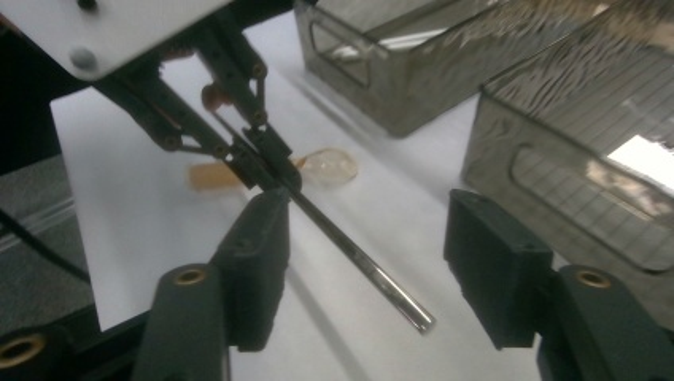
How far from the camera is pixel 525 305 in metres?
0.07

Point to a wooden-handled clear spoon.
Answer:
[331, 167]

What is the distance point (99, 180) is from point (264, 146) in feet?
0.62

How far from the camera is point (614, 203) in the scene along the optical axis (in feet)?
0.72

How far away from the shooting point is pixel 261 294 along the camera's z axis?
0.225 feet

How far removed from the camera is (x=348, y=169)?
26.4 centimetres

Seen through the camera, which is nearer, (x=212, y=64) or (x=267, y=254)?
(x=267, y=254)

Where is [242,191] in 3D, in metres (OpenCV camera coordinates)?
(-0.071, 0.000, 0.260)

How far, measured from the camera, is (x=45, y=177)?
4.163ft

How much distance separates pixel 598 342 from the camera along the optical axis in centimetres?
5.1

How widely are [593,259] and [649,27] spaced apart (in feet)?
0.81

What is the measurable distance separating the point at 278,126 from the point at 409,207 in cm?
13.9

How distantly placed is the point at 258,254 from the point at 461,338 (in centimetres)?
15.4

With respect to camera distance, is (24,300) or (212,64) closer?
(212,64)

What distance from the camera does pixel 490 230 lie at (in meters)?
0.08

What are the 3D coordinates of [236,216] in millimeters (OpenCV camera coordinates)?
(-72, 18, 246)

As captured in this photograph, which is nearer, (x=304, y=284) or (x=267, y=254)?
(x=267, y=254)

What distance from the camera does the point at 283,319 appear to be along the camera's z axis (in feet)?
0.64
